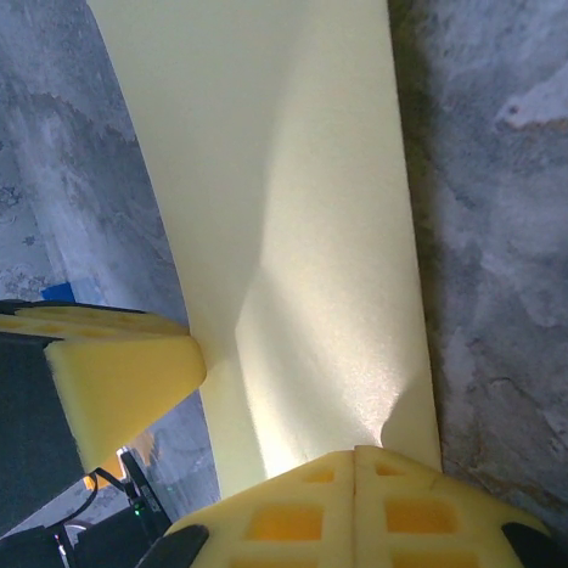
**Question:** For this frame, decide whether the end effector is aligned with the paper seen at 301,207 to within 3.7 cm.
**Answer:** No

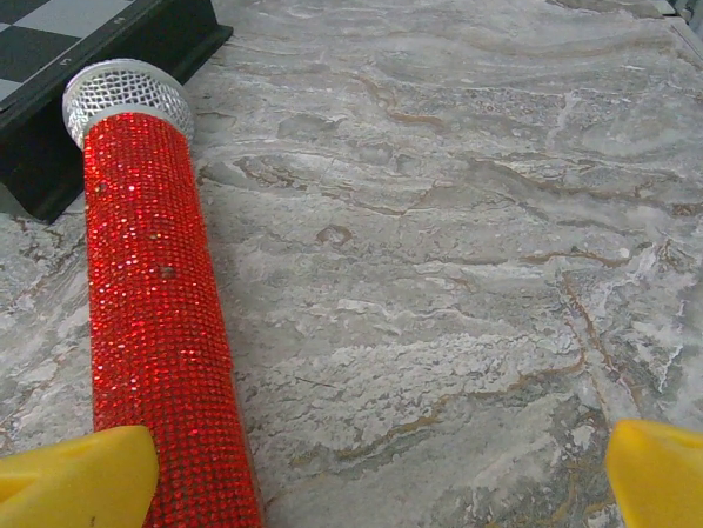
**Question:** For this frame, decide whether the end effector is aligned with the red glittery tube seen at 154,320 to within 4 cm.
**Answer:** No

